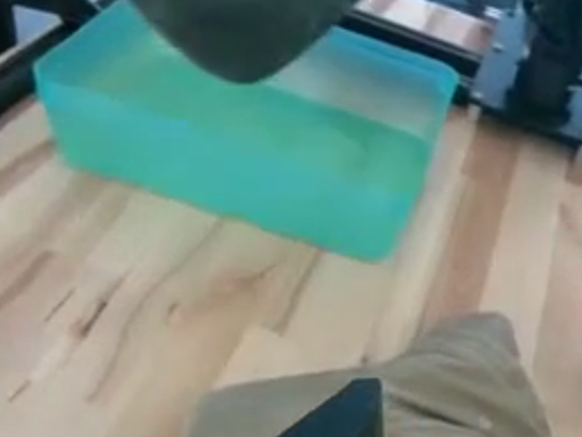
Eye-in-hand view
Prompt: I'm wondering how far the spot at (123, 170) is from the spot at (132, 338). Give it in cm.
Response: ~13.4 cm

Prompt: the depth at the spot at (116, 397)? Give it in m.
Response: Somewhere near 0.407 m.

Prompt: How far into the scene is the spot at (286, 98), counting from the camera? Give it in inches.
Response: Roughly 25.1 in from the viewpoint.

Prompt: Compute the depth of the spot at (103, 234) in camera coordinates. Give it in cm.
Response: Somewhere near 49.5 cm.

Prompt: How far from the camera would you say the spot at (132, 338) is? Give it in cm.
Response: It's 43.7 cm away.

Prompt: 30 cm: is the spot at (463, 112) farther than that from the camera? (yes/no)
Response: yes

